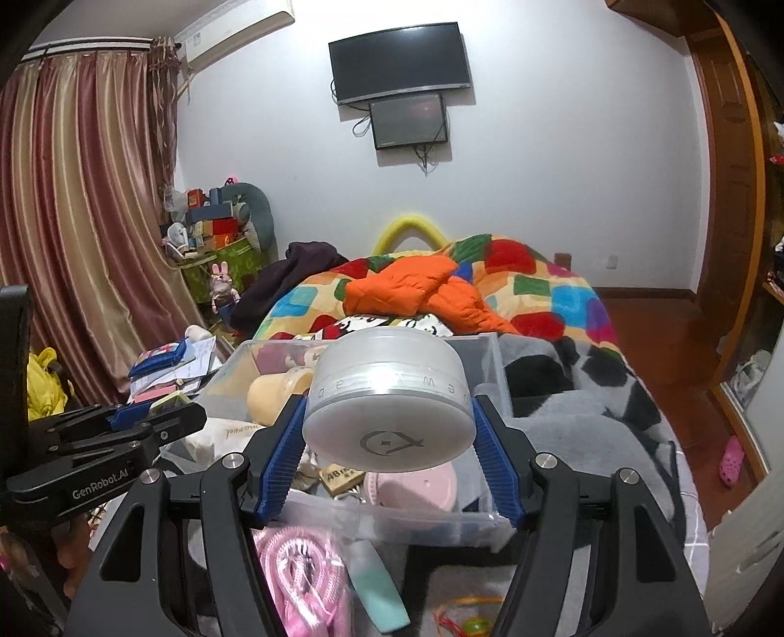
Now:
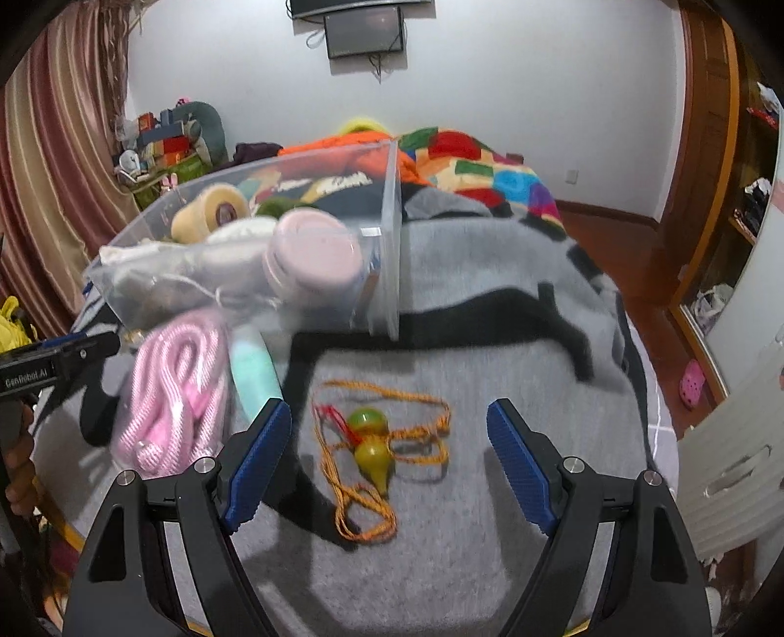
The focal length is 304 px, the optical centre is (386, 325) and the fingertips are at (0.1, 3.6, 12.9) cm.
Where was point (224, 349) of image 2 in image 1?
[343, 566]
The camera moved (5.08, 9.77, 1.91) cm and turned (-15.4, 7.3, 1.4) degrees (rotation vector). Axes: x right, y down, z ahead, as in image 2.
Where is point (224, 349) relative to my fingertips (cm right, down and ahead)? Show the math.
Same point in image 1: (343, 566)
Lens distortion: too large to triangulate
Depth ≈ 16.1 cm
Right of the camera ≈ -9.6 cm
Down from the camera ≈ 1.4 cm
Offset = (right, down, depth) - fingertips = (-9.6, 1.4, 16.1) - (0.1, 3.6, 12.9) = (-9.7, -2.2, 3.2) cm
Between the fingers? no
